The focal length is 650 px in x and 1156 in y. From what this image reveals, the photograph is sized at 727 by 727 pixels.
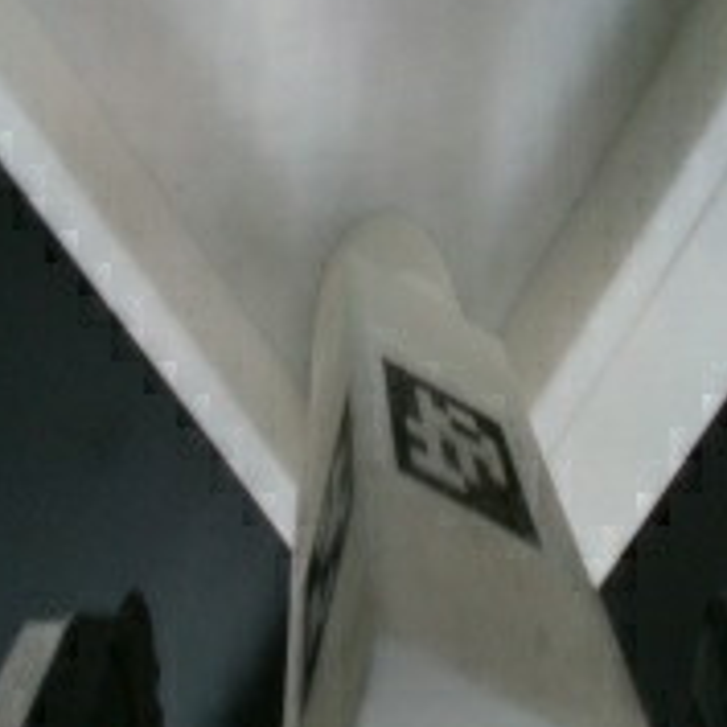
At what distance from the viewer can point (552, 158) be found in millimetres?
143

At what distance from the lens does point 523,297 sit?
14.8 centimetres

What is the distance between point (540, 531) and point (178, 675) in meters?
0.116

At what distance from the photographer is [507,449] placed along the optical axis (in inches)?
3.71

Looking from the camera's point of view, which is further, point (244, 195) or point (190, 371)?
point (244, 195)

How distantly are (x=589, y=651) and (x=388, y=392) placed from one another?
0.033 meters

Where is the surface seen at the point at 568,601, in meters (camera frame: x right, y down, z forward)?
(0.024, 0.016, 0.075)

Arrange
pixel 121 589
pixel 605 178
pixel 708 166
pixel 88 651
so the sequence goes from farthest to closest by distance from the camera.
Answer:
pixel 121 589 → pixel 605 178 → pixel 708 166 → pixel 88 651

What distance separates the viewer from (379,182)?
0.467 ft

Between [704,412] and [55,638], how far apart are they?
11.6cm

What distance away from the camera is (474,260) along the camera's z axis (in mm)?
147

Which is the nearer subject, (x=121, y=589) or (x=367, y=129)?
(x=367, y=129)

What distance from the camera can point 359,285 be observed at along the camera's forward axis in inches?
4.39

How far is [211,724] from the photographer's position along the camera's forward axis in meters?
0.173

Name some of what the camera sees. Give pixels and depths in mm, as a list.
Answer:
- upright leg (429, 486): 79 mm
- tabletop (367, 34): 135 mm

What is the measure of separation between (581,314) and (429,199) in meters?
0.036

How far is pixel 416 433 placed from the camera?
8.6 cm

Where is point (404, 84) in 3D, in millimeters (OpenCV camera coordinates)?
(9, -34, 138)
